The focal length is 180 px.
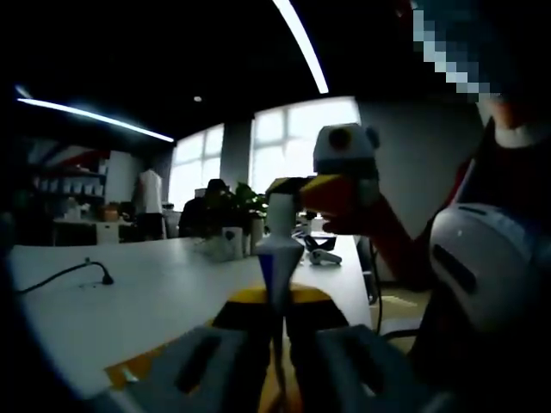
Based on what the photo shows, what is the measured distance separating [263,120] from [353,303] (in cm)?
334.6

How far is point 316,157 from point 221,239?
64.1 centimetres

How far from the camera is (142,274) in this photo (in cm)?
40.2

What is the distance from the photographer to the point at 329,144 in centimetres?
19.4

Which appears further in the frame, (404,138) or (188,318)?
(404,138)

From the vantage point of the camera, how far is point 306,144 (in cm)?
273.1

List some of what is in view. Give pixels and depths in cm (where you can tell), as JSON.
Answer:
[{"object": "black cable", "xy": [63, 272]}, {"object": "cap", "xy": [281, 200], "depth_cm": 9.9}, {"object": "toothpaste tube", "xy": [277, 257]}, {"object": "white worktop", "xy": [130, 302]}, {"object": "dark red sleeve", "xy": [405, 241]}]

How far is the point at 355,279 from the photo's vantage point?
19.14 inches

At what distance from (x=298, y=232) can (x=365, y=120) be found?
200.7 centimetres

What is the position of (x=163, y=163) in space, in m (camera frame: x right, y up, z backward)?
(-3.372, 1.181, -4.286)

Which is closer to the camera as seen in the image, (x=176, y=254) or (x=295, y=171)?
(x=176, y=254)

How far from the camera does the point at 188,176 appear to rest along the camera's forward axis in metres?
3.82

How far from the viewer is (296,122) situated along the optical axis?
9.249 ft

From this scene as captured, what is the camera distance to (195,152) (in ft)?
12.42

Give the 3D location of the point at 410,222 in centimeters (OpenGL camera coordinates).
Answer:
(171.2, -22.9, -193.8)

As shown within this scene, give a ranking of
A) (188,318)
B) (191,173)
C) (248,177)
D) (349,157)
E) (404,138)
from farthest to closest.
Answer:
(191,173) > (248,177) > (404,138) > (188,318) > (349,157)

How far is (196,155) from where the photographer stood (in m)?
3.76

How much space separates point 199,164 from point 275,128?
6.292 feet
